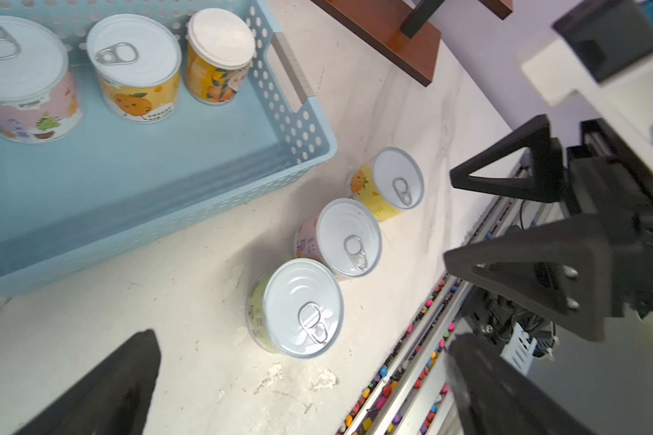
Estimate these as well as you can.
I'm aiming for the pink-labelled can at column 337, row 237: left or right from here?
Right.

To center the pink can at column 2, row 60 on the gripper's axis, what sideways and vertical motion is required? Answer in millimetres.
Left 232 mm; up 60 mm.

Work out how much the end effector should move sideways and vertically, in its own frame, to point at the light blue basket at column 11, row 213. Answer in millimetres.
Left 242 mm; down 47 mm.

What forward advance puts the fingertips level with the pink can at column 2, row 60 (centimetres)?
18 cm.

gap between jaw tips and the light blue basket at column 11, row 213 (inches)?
11 in.

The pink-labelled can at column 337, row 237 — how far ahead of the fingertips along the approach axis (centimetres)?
18 cm.

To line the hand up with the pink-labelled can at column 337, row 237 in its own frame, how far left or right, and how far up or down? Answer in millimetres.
Right 29 mm; down 94 mm.

